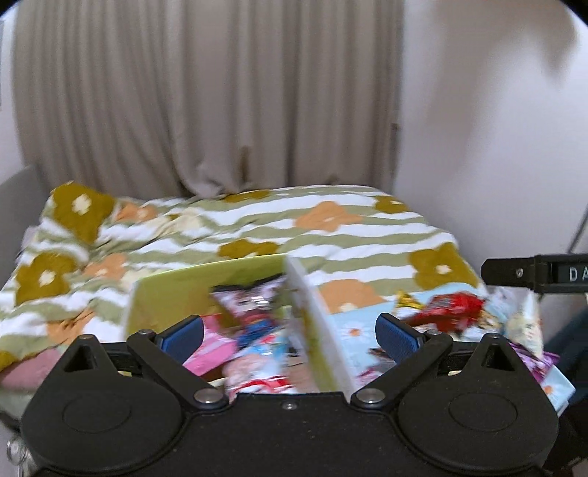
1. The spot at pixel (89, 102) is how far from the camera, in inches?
approx. 35.8 inches
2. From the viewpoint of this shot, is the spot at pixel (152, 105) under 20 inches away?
no
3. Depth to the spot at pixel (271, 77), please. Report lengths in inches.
approx. 42.8 inches
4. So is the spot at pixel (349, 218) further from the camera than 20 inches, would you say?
yes
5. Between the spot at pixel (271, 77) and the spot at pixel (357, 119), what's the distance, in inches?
approx. 19.4 inches
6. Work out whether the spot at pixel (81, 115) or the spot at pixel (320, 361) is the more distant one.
the spot at pixel (81, 115)
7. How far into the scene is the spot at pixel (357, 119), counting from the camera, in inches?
approx. 50.4 inches
